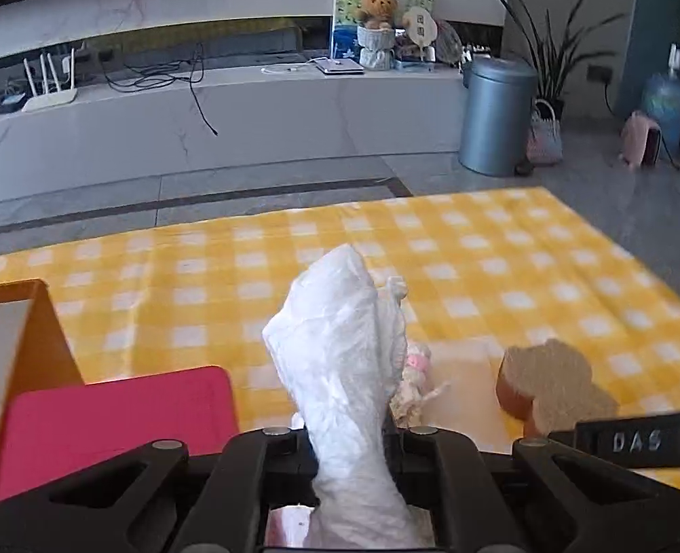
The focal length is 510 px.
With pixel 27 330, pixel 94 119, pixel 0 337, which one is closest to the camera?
pixel 27 330

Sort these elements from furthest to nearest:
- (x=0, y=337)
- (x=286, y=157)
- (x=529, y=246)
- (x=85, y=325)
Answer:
(x=286, y=157)
(x=529, y=246)
(x=85, y=325)
(x=0, y=337)

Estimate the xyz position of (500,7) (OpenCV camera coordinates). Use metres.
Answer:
(0.629, -1.072, 1.748)

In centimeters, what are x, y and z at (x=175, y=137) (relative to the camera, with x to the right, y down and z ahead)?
(-52.3, -44.2, 151.7)

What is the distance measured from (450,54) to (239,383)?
1.70m

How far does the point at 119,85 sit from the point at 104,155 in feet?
0.81

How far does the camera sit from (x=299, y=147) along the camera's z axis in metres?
1.65

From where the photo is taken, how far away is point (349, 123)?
5.376ft

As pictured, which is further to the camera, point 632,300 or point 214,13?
point 214,13

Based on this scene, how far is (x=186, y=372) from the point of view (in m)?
0.22

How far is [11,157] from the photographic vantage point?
138.4cm

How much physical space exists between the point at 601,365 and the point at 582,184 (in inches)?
58.09

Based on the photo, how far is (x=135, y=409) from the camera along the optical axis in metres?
0.20

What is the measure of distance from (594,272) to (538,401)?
242 millimetres

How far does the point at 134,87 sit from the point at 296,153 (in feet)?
1.92

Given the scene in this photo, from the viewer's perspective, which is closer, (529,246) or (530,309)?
(530,309)

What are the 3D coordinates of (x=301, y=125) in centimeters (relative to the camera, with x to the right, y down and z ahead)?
(-12.6, -49.1, 160.4)

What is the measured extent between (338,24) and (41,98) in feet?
3.46

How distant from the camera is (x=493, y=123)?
61.33 inches

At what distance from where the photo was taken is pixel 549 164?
69.34 inches

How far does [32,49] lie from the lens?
1409mm

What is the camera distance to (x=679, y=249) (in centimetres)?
132.4

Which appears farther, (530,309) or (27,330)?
(530,309)
